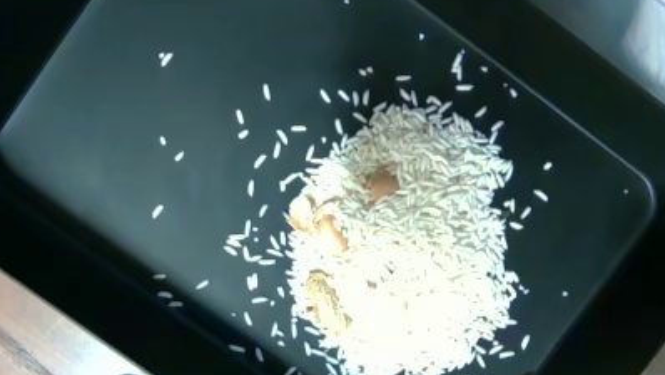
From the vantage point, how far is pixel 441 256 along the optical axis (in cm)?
22.6

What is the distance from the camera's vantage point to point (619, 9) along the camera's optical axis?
19.0cm

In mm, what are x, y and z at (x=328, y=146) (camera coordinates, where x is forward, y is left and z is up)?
(228, 2, 17)

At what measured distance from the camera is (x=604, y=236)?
9.18 inches

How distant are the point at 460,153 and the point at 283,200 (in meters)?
0.08

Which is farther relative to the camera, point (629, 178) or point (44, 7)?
point (629, 178)

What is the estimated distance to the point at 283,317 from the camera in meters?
0.23

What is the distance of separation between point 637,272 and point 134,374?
0.22m

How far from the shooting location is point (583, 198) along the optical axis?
23.2 centimetres

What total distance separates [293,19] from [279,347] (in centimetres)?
13.8

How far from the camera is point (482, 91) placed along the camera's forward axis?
23.0 centimetres

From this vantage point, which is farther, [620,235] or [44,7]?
[620,235]

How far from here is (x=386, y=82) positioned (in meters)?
0.23

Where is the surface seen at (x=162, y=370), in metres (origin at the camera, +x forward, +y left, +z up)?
(0.193, 0.062, -0.067)

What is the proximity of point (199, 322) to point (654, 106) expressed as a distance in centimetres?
19.5

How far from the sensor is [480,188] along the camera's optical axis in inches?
9.00

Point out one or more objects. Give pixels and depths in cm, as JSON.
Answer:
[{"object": "black tray", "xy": [104, 107], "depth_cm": 22.6}]
